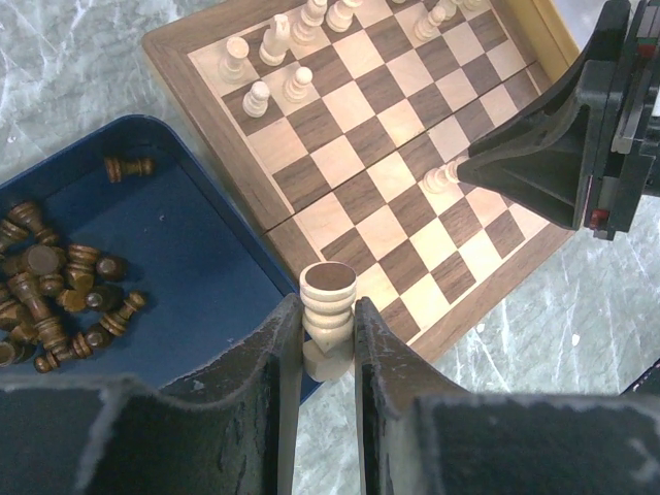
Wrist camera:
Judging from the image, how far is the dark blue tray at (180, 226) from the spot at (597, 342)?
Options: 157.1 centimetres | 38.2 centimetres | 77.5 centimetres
38.2 centimetres
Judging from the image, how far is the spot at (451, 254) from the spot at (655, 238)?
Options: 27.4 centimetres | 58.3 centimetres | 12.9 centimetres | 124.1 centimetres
27.4 centimetres
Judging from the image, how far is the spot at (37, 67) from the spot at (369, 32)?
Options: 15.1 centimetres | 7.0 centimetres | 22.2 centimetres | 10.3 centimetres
22.2 centimetres
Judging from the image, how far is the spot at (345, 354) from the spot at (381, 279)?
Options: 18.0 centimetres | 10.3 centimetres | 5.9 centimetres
18.0 centimetres
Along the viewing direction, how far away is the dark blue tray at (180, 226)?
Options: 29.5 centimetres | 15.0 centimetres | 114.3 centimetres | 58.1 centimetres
29.5 centimetres
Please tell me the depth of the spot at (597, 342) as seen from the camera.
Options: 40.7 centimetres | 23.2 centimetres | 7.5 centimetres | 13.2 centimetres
40.7 centimetres
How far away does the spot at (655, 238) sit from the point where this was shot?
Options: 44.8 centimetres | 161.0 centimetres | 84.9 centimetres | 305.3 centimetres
44.8 centimetres
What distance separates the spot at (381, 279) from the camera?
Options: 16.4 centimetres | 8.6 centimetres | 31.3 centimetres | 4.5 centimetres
31.3 centimetres
